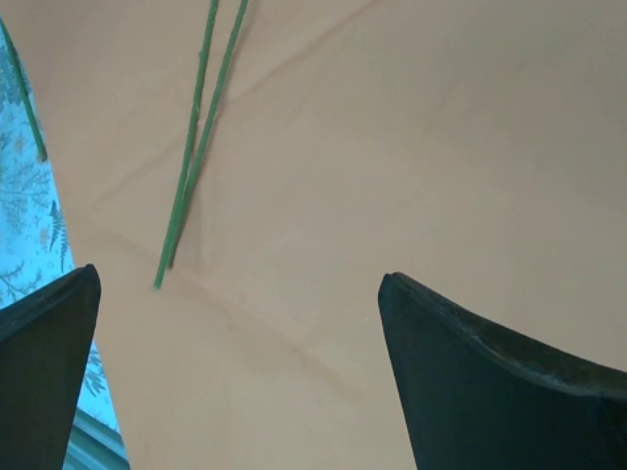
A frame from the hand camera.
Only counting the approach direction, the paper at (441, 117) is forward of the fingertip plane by 0.154 m.
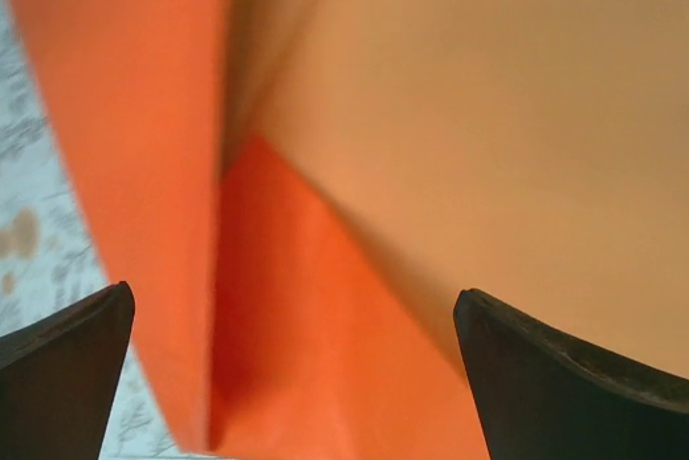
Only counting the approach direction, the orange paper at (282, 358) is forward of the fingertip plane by 0.056 m.
